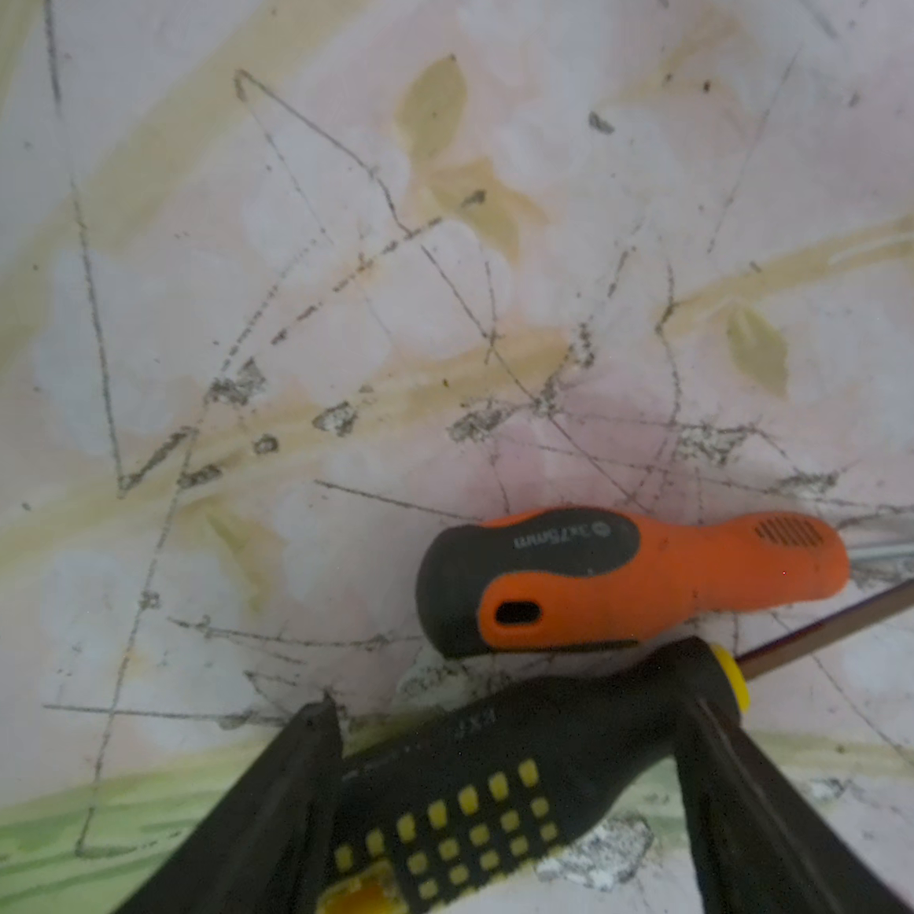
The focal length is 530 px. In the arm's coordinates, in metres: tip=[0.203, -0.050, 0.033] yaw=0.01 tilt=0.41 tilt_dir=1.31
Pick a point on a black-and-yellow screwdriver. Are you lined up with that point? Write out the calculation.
Black-and-yellow screwdriver: pixel (499, 790)
Spot straight below the gripper: (508, 730)
Error right in the image ≈ -0.002 m
Error up in the image ≈ -0.007 m
Image right, in the arm's axes = (cos(yaw), sin(yaw)) = (cos(0.01), sin(0.01)) = (1.000, 0.010)
Image up, in the arm's axes = (-sin(yaw), cos(yaw)) = (-0.010, 1.000)
Move = error right × image right + error up × image up = -0.002 × (1.000, 0.010) + (-0.007) × (-0.010, 1.000) = (-0.002, -0.007) m
Goal = tip + move = (0.203, -0.050) + (-0.002, -0.007) = (0.201, -0.057) m
Distance to move = √((-0.002)² + (-0.007)²) = 0.007 m
Lined up (within 0.02 m)? 0.007 < 0.02, so yes
